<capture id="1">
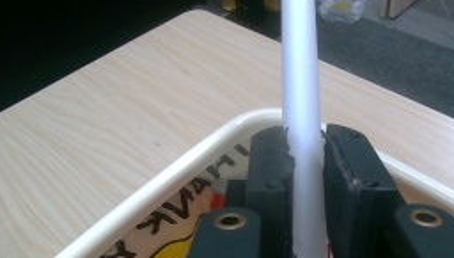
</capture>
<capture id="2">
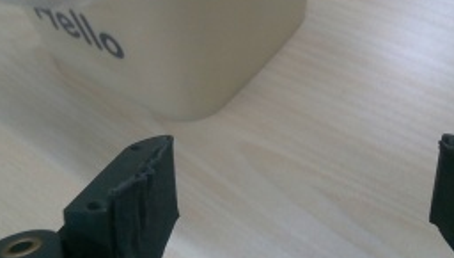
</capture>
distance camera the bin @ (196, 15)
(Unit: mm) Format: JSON {"result_mm": 173}
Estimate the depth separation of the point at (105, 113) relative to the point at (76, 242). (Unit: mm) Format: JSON {"result_mm": 165}
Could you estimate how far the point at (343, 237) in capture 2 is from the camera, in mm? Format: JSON {"result_mm": 174}
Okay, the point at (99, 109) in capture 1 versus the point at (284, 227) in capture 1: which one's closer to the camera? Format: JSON {"result": "point at (284, 227) in capture 1"}
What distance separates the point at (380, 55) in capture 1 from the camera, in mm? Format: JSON {"result_mm": 1406}
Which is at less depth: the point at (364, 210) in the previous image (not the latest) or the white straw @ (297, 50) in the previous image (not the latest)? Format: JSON {"result": "point at (364, 210) in the previous image (not the latest)"}
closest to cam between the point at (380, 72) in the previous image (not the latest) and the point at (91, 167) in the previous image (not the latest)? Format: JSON {"result": "point at (91, 167) in the previous image (not the latest)"}
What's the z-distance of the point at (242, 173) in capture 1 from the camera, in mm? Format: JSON {"result_mm": 197}
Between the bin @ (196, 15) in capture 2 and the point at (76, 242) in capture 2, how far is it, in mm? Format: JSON {"result_mm": 126}
